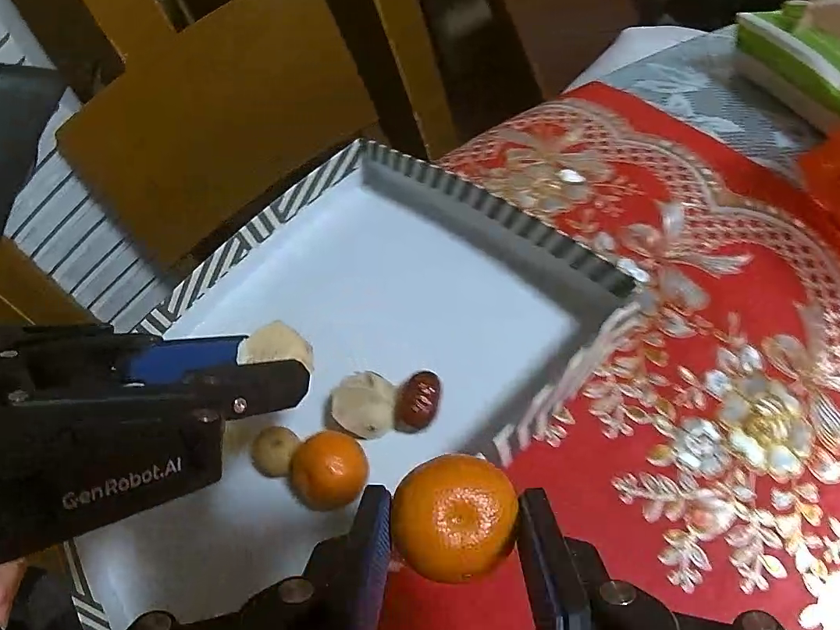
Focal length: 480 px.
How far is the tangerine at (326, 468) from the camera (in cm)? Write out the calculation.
Physical span ≈ 3.4 cm
Endpoints: (310, 436), (345, 506)
Span in the image = √((345 - 310)² + (506 - 436)²) = 78 px
Distance from the camera = focal length · physical span / span in the image = 480 · 3.4 / 78 = 20.9 cm
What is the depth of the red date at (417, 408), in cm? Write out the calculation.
Physical span ≈ 2.9 cm
Endpoints: (414, 433), (422, 371)
Span in the image = √((422 - 414)² + (433 - 371)²) = 63 px
Distance from the camera = focal length · physical span / span in the image = 480 · 2.9 / 63 = 22.1 cm
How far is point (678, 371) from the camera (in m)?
0.214
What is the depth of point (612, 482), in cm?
19.7
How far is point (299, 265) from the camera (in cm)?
30.6
